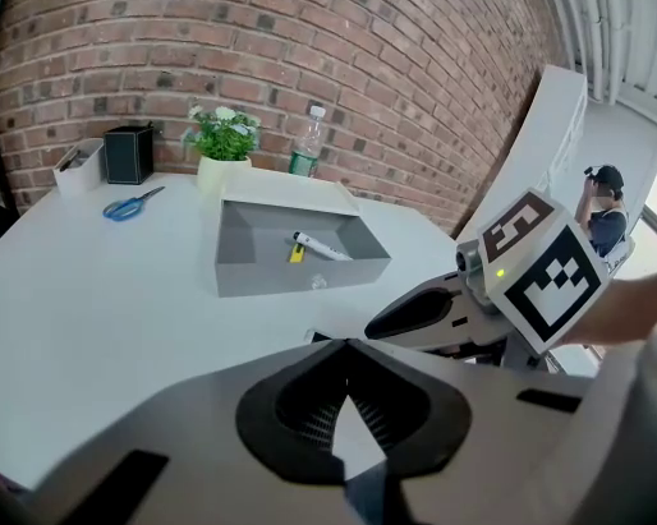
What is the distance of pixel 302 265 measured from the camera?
223 mm

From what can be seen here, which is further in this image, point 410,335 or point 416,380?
point 410,335

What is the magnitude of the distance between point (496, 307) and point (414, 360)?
0.070 meters

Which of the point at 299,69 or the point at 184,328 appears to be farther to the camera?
the point at 299,69

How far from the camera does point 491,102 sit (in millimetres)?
549

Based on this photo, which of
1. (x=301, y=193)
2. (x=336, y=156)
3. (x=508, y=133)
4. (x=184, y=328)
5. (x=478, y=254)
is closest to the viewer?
(x=478, y=254)

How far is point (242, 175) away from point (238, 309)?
0.237 meters

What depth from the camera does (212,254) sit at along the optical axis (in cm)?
26.1

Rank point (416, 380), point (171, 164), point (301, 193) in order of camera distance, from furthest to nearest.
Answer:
point (171, 164) → point (301, 193) → point (416, 380)

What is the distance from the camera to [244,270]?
0.643 feet

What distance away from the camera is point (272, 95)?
1.215 ft

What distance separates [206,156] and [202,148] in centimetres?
1.9

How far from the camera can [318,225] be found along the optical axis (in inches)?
14.40

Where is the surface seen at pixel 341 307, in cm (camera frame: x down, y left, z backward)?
(6.2, -1.8, -26.6)

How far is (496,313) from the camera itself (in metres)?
0.099

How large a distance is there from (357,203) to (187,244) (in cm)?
30.1

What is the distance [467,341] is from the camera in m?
0.108

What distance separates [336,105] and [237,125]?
0.298 m

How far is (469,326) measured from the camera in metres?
0.112

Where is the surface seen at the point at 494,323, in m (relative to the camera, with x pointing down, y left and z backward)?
(0.041, -0.102, -0.096)

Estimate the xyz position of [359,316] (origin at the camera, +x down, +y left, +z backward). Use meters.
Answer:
(0.075, -0.043, -0.263)

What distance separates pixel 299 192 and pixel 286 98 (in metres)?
0.297

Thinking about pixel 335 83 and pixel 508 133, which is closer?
pixel 335 83
